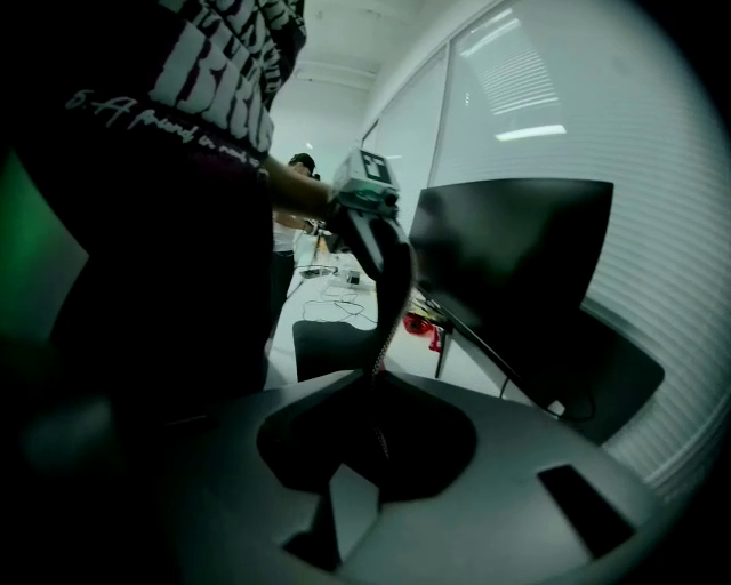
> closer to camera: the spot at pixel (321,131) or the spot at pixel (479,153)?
the spot at pixel (479,153)
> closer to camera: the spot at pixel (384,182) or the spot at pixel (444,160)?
the spot at pixel (384,182)
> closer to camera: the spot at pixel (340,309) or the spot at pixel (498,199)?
the spot at pixel (498,199)
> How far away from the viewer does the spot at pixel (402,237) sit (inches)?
approximately 9.1 inches
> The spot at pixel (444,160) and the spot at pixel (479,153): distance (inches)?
approximately 8.9 inches
